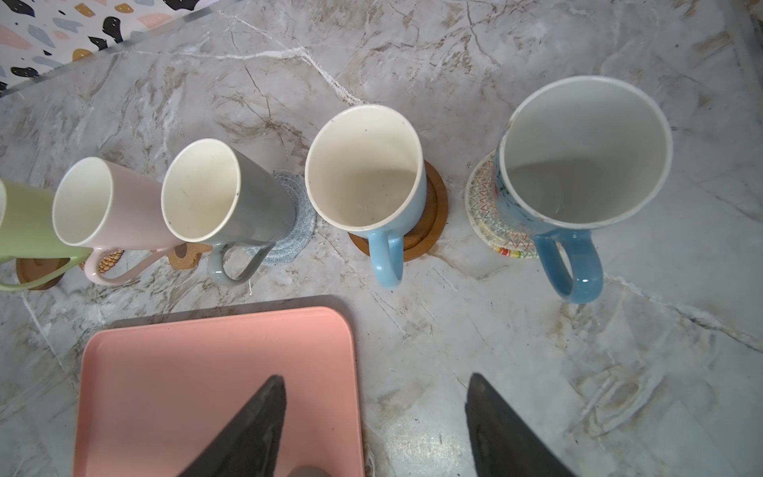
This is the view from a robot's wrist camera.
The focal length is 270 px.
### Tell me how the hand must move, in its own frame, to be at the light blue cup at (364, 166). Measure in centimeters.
You'd move 0.7 cm to the left, 3.1 cm up and 18.1 cm forward.

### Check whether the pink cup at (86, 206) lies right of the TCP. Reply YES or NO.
NO

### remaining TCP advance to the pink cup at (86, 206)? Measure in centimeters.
20.3 cm or so.

